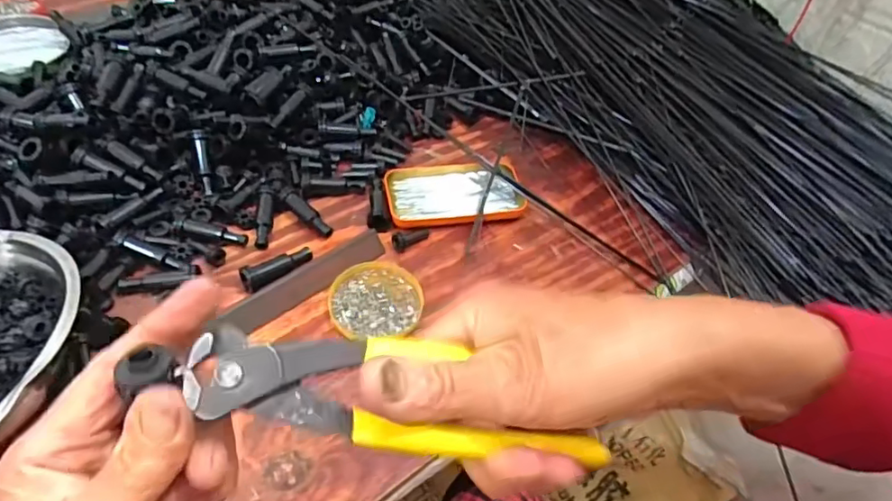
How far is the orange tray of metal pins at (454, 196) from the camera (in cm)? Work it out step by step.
Edges: (389, 209), (526, 197)
Real span ≈ 14.9 cm
Apparent span = √((526 − 389)² + (209 − 197)²) = 138 px
Focal length ≈ 570 px
Depth = focal length × real span / apparent span = 570 × 14.9 / 138 = 61.5 cm
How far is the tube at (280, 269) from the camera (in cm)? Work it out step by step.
Edges: (241, 282), (312, 253)
Real span ≈ 7.0 cm
Apparent span = √((312 − 241)² + (282 − 253)²) = 77 px
Depth = focal length × real span / apparent span = 570 × 7.0 / 77 = 51.8 cm
